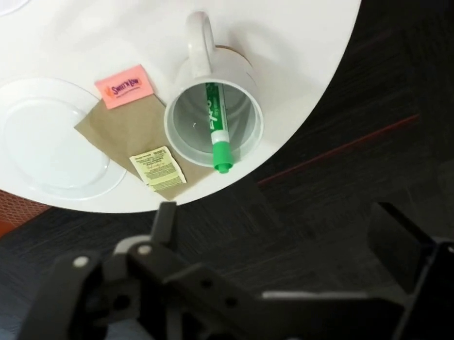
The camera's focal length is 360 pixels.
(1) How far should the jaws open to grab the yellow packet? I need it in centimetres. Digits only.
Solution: 5.6
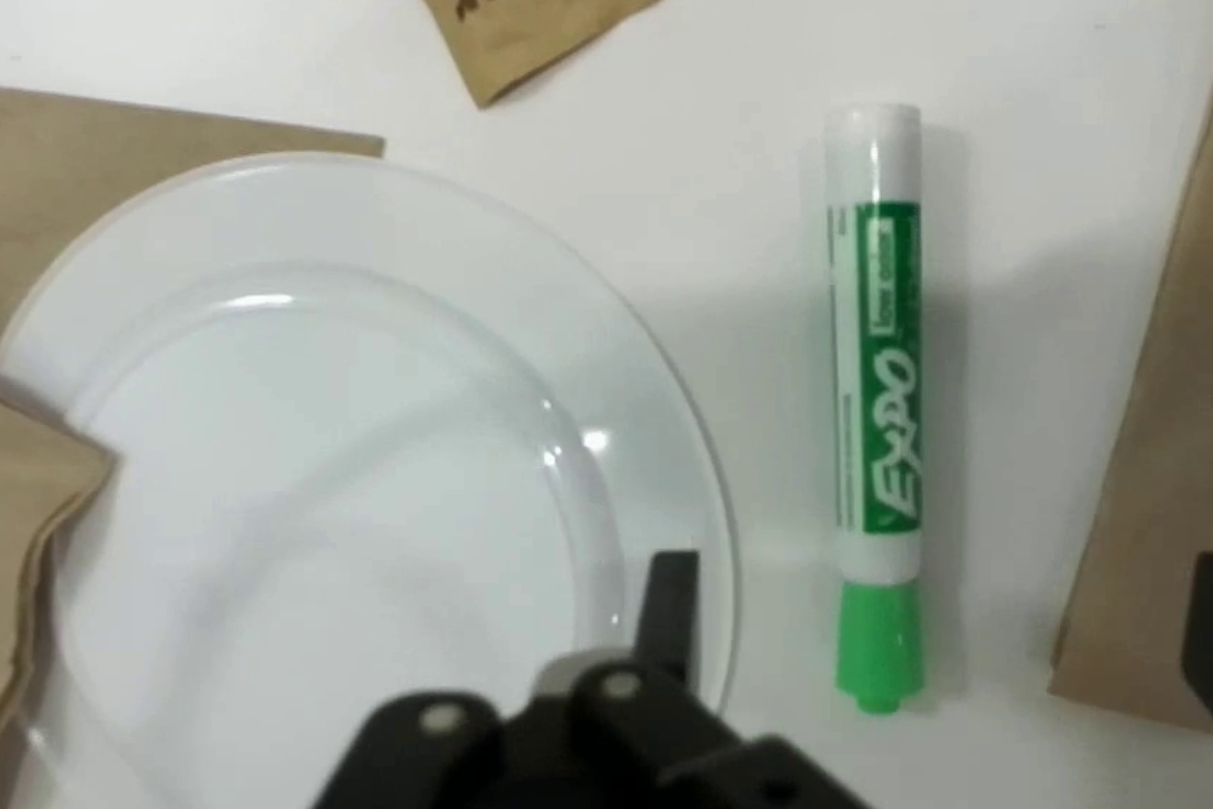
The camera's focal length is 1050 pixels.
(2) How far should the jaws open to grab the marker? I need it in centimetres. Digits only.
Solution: 1.7
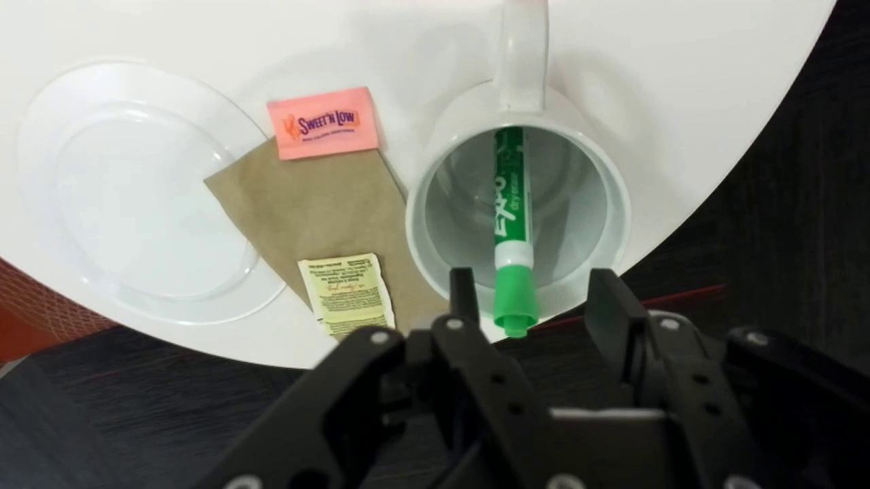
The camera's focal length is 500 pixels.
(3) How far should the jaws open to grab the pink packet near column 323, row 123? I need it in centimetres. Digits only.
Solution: 3.5
